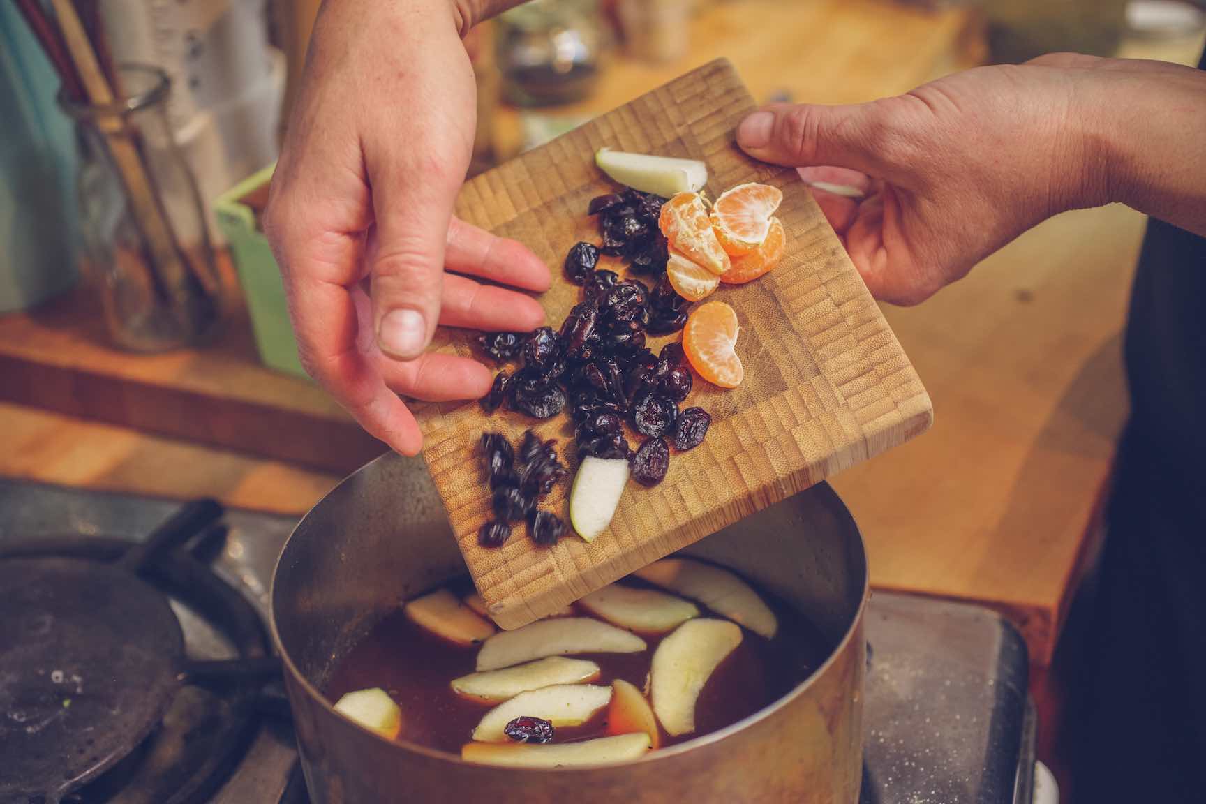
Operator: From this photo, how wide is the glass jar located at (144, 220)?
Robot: 7.2 cm
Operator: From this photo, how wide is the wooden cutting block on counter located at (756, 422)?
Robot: 20.4 cm
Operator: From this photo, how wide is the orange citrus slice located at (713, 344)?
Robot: 2.3 cm
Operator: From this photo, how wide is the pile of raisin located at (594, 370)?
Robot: 10.5 cm
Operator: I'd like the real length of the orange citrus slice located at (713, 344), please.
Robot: 3.6 cm
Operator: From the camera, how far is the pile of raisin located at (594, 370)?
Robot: 70.1 cm
